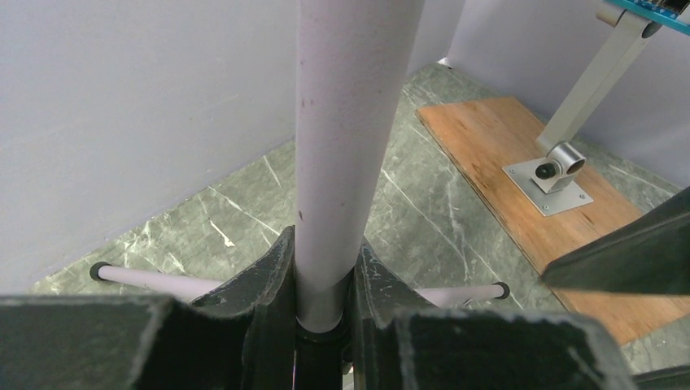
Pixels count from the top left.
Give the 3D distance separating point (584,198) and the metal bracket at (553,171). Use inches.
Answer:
3.2in
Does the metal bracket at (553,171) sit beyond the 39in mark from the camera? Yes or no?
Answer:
no
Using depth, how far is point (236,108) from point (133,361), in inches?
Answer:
17.2in
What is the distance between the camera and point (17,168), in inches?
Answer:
11.6in
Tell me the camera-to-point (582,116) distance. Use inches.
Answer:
18.1in
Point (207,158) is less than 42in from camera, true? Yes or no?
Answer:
yes
